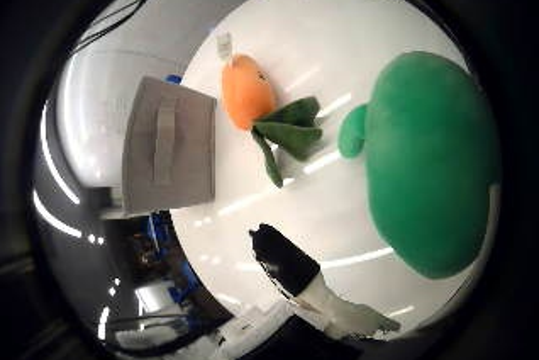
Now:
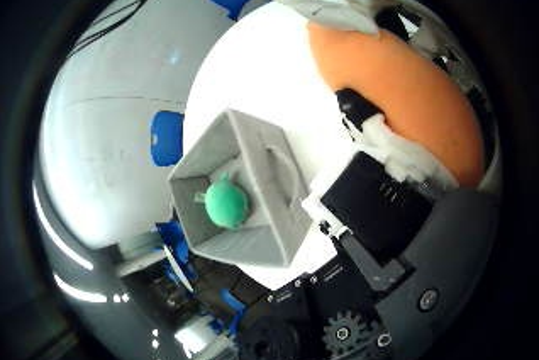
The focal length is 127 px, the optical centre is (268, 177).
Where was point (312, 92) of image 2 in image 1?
hidden
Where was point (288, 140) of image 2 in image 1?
[216, 112]
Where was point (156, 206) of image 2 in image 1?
hidden
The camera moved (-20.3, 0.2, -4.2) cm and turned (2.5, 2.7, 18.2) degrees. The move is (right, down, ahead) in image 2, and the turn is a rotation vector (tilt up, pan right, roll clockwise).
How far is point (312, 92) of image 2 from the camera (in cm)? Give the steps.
In image 1: hidden, so can't triangulate
Depth ≈ 23.2 cm
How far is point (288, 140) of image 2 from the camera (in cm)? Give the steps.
In image 1: (216, 112)
Lens distortion: too large to triangulate
Depth ≈ 28.1 cm
